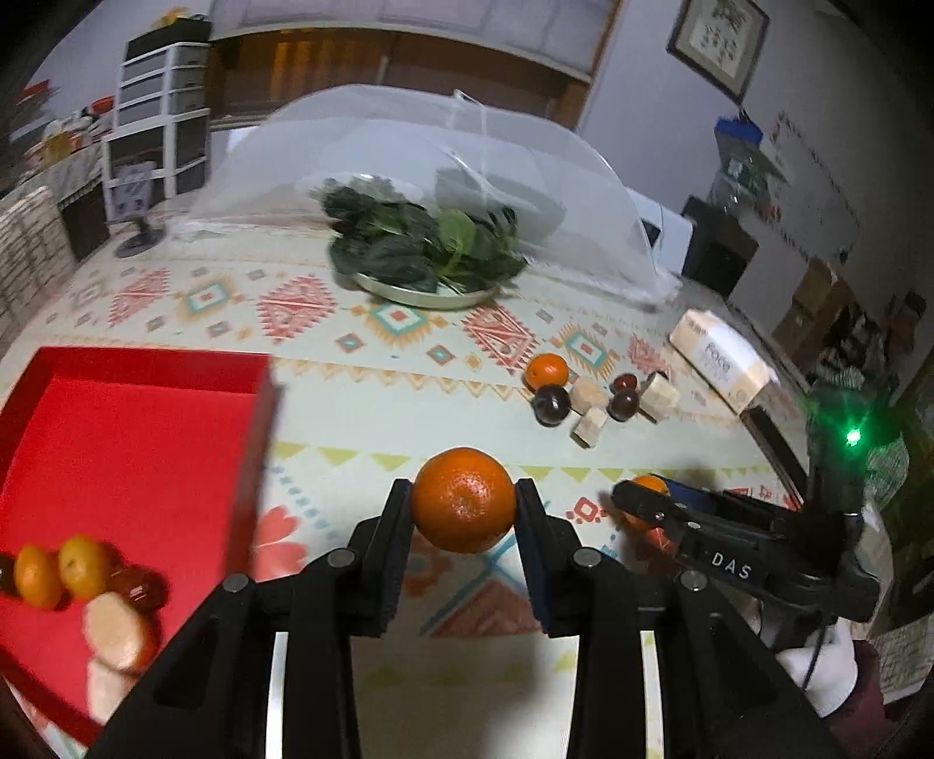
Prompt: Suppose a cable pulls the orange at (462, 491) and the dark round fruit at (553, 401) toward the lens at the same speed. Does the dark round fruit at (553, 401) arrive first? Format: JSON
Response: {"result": "no"}

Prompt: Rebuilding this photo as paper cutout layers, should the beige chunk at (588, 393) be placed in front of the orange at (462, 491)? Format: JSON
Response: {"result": "no"}

